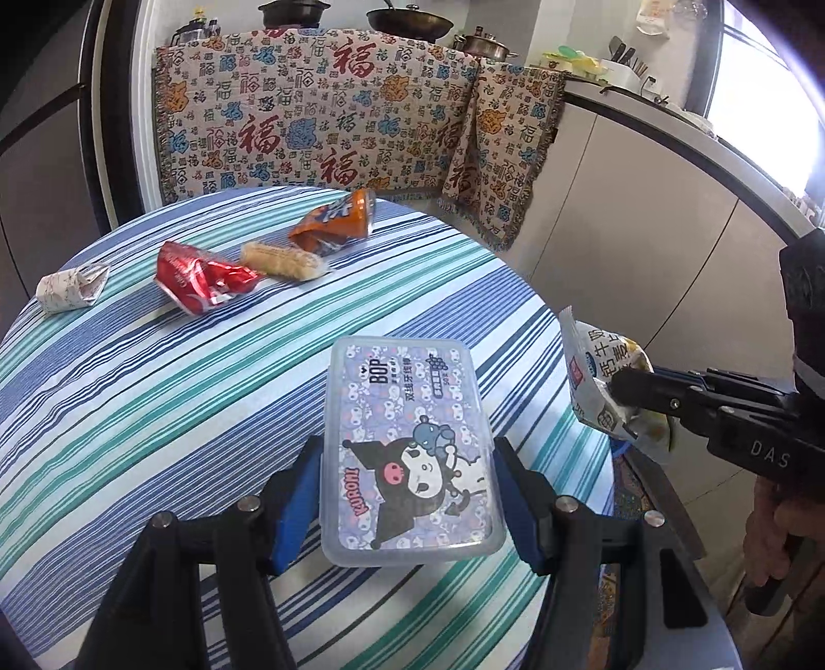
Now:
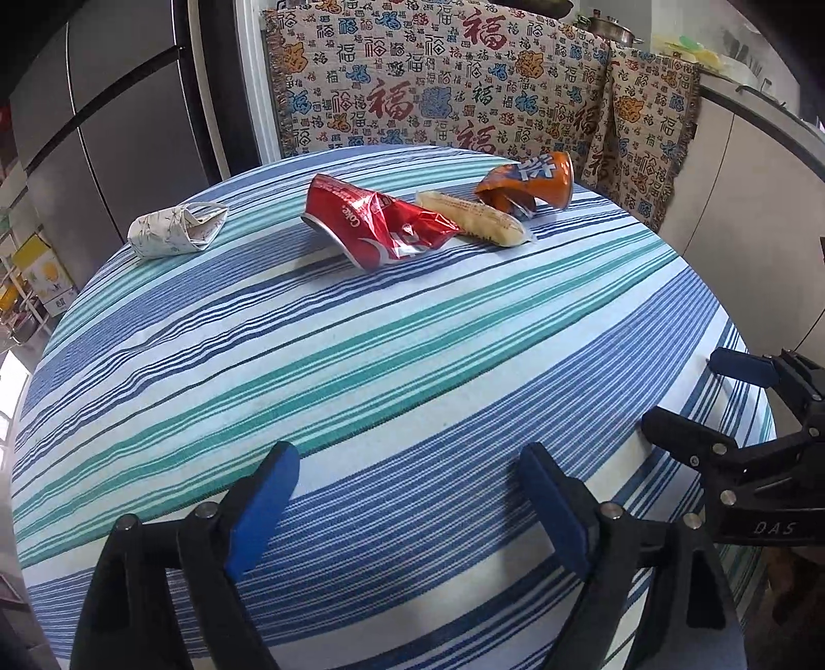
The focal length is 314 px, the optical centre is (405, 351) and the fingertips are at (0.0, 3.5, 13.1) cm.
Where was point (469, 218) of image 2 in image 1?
[278, 262]
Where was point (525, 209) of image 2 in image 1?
[331, 244]
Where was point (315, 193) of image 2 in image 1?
[160, 262]
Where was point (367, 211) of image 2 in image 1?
[191, 274]
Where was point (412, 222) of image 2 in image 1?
[223, 277]
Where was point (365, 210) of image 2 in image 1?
[190, 274]
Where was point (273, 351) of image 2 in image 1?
[141, 380]
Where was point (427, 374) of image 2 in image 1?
[234, 385]
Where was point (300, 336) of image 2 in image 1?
[158, 368]
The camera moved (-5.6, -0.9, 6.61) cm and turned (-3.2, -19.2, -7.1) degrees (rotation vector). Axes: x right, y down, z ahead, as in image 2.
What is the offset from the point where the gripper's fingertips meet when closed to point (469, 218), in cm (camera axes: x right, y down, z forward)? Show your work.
Match in image 1: (278, 262)
Lens distortion: too large to triangulate
Estimated depth ≈ 19.7 cm
Right of the camera ≈ 4.3 cm
Down from the camera ≈ -9.0 cm
From the fingertips = (right, down, depth) − fingertips = (4.3, -9.0, 19.7) − (0.0, 3.5, 13.1) = (4.3, -12.5, 6.6) cm
Between the fingers? no
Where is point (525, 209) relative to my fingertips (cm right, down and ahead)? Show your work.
Match in image 1: (331, 244)
Lens distortion: too large to triangulate
Estimated depth ≈ 21.6 cm
Right of the camera ≈ 9.4 cm
Down from the camera ≈ -11.1 cm
From the fingertips = (right, down, depth) − fingertips = (9.4, -11.1, 21.6) − (0.0, 3.5, 13.1) = (9.4, -14.6, 8.5) cm
Between the fingers? no
